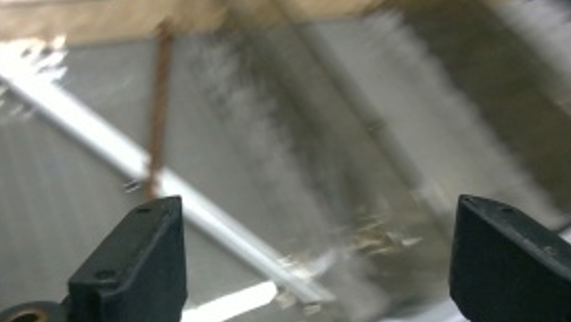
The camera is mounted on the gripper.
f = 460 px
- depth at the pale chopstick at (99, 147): 257 millimeters
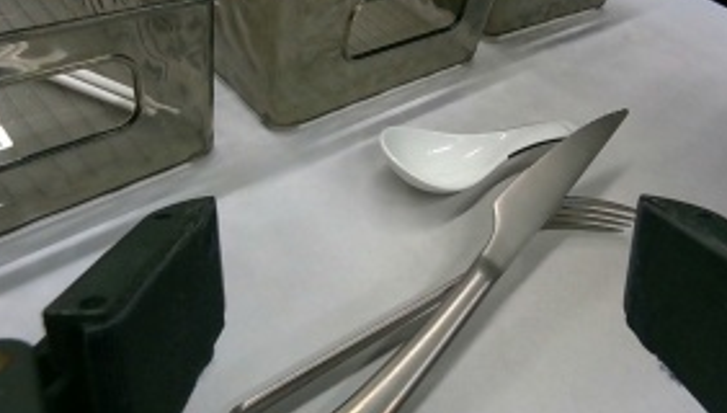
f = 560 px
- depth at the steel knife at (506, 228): 218 millimeters
